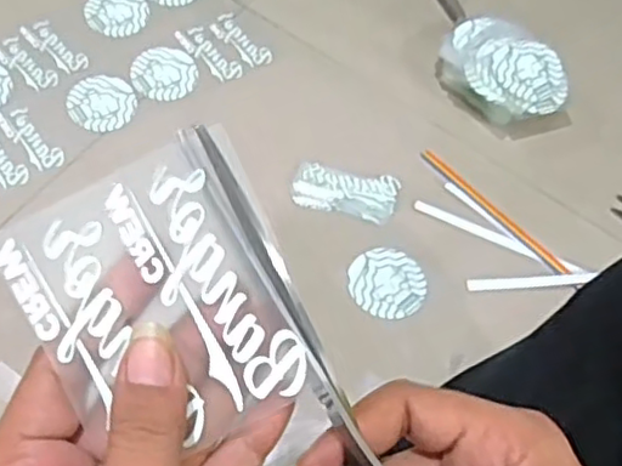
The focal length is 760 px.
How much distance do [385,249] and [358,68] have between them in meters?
0.210

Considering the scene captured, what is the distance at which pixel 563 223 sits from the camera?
766mm

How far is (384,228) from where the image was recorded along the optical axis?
71.7 cm

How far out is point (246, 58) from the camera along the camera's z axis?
0.789 meters

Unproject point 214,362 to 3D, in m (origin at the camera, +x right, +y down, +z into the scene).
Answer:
(-0.031, 0.042, 0.241)

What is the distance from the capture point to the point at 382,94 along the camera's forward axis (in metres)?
0.795

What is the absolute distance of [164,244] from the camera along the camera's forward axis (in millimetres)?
239

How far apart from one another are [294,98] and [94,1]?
24.2cm

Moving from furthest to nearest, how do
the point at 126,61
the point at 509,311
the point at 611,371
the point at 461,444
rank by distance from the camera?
the point at 126,61 → the point at 509,311 → the point at 611,371 → the point at 461,444

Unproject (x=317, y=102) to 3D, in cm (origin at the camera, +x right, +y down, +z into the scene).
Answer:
(0.4, -12.8, 77.4)

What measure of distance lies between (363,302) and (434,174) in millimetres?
159

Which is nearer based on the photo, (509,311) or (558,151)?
(509,311)

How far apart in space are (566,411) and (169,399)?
26.3 centimetres

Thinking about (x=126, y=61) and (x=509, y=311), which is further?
(x=126, y=61)

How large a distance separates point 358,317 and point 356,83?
0.256 m

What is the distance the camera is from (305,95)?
0.775 m

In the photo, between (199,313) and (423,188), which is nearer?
(199,313)

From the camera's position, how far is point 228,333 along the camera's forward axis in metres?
0.243

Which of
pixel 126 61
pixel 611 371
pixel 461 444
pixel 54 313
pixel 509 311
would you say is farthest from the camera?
pixel 126 61

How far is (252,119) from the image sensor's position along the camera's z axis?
0.745 m

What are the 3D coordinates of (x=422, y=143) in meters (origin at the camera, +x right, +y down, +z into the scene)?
(0.105, -0.086, 0.778)

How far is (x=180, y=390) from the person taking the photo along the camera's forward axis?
8.91 inches

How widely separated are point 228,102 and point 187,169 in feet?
1.717
